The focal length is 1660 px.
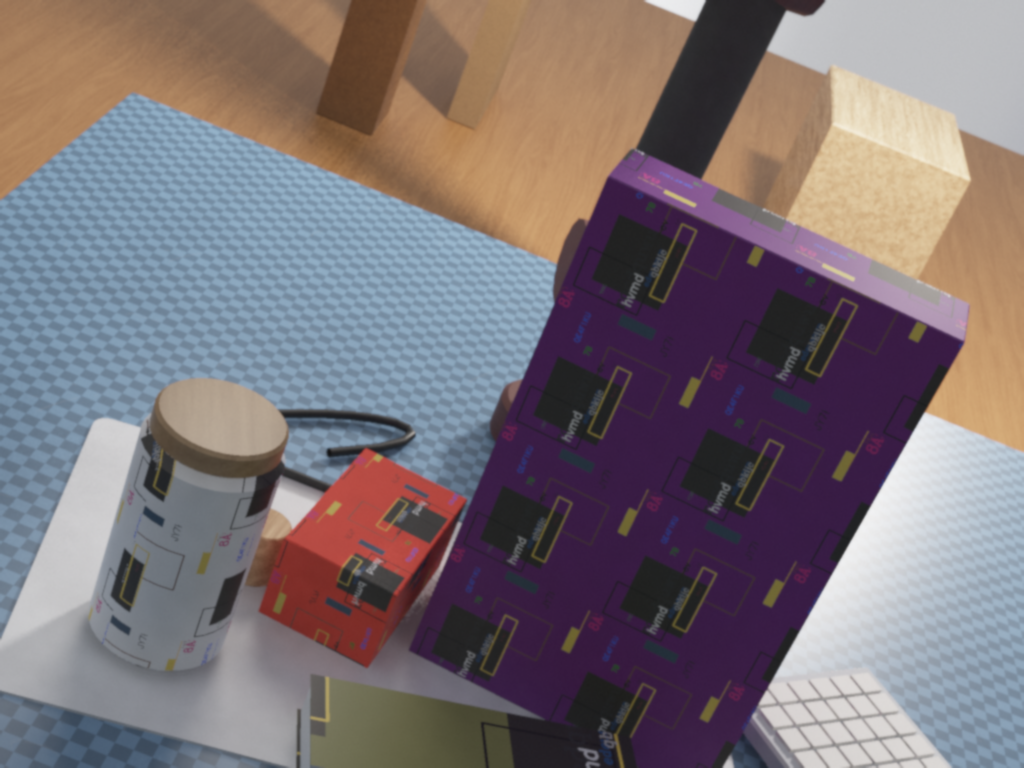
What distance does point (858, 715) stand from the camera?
107.1cm

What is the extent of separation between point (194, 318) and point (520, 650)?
40.9 cm

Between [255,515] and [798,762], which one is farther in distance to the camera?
[798,762]

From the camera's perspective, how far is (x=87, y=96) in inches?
130.04

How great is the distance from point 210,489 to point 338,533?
145 mm

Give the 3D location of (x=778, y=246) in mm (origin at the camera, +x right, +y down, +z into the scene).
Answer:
(134, -69, 836)

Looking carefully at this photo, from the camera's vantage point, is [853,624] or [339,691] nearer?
[339,691]

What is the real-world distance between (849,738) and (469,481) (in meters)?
0.32

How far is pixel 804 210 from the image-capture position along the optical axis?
3635 millimetres

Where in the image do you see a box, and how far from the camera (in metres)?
(362,557), 0.957 metres

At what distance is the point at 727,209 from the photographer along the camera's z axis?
2.804 feet

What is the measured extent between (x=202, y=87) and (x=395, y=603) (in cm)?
276.2

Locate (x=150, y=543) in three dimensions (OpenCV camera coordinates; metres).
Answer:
(-0.187, 0.083, 0.858)

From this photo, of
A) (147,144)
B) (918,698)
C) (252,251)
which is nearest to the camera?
(918,698)

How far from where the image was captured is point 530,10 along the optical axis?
4.81 metres

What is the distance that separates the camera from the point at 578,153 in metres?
3.98

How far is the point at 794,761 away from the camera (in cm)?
101.0

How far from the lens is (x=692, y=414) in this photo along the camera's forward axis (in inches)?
34.45
